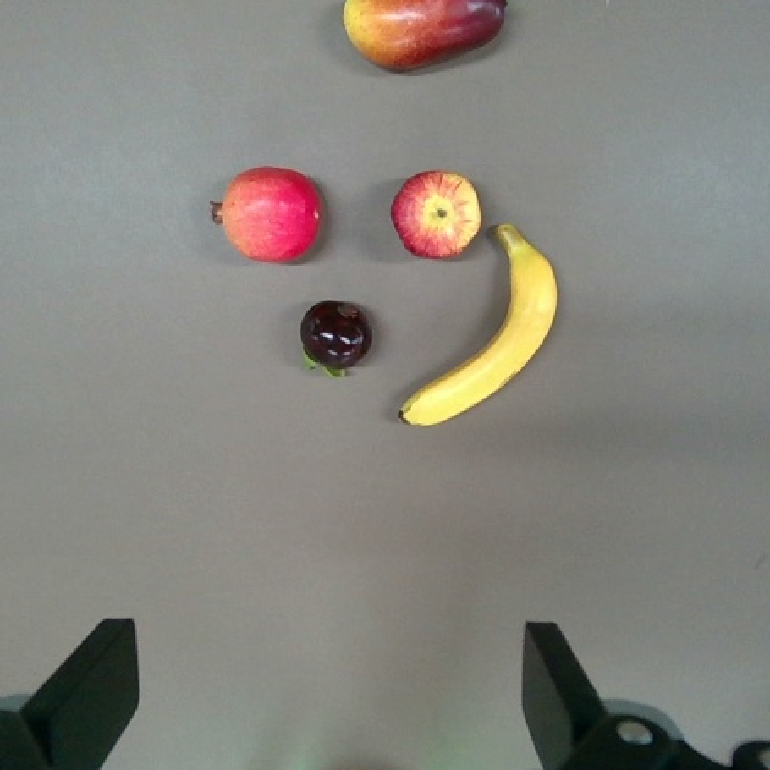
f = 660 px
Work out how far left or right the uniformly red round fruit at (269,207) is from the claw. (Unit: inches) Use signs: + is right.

-2.7

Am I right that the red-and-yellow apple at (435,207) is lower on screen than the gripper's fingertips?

no

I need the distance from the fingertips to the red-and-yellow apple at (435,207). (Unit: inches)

16.1

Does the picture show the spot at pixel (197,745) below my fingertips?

yes

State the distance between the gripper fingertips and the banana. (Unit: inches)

16.9

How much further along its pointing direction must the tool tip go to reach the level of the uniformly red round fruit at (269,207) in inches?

14.1

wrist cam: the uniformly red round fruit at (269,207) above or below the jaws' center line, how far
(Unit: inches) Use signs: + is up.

7.3

